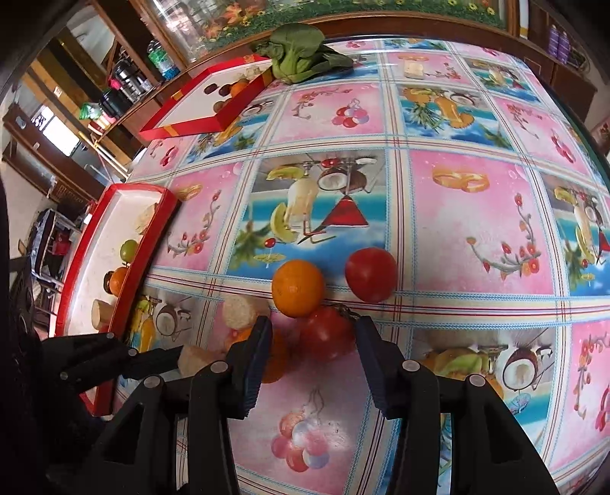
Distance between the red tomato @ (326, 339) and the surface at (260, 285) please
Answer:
2.9 inches
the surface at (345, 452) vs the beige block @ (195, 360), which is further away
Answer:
the beige block @ (195, 360)
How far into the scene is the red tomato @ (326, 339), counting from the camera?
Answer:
4.7 inches
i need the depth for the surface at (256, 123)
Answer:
10.3 inches
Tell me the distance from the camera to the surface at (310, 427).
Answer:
4.9 inches
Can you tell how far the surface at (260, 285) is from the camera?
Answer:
6.8 inches
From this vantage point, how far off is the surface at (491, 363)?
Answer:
4.2 inches
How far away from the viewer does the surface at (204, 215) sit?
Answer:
8.6 inches
